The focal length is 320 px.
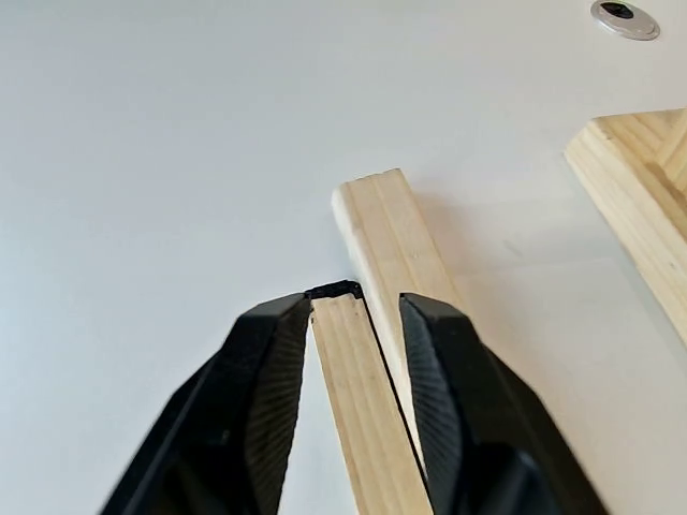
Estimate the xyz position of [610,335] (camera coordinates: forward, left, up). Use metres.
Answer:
(0.157, -0.125, -0.026)

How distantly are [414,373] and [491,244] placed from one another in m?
0.12

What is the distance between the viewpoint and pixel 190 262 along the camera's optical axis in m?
0.16

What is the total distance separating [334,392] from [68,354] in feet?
0.38

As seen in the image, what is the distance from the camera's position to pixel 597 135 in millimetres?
184

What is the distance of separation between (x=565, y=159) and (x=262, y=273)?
200 mm

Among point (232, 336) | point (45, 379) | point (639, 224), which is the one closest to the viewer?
point (232, 336)

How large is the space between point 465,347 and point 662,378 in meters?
0.15

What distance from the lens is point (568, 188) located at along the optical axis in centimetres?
19.7

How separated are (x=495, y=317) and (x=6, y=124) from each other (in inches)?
11.92

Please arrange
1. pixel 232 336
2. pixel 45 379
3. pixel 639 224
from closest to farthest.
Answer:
pixel 232 336
pixel 45 379
pixel 639 224

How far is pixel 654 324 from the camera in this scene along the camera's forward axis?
0.16 m

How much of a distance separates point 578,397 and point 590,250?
3.23 inches

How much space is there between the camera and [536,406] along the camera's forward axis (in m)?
0.06

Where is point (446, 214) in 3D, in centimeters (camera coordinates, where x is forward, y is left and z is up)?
(18.2, -5.4, 3.8)

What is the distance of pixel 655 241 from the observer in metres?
0.16

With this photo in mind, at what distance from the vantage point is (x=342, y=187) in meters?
0.17

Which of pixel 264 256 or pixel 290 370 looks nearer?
pixel 290 370

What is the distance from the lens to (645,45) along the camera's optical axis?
0.877 feet

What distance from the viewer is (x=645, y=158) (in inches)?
6.81

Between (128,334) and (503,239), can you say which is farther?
(503,239)

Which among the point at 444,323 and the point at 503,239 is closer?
the point at 444,323

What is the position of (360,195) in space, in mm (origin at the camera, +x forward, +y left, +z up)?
(163, -5, 43)
